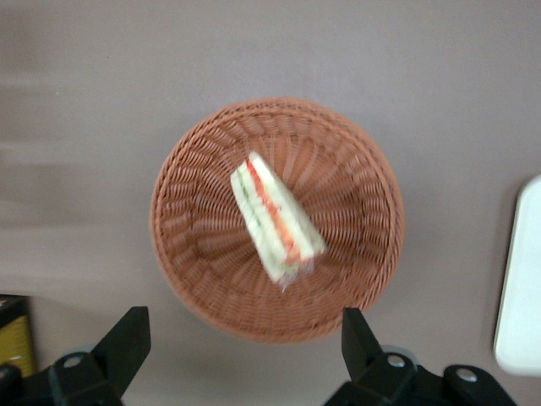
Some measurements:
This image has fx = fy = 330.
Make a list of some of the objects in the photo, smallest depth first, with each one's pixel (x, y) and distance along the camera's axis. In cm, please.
wrapped sandwich: [286, 244]; 31.4 cm
brown wicker basket: [341, 178]; 40.1 cm
white plastic tray: [517, 340]; 43.9 cm

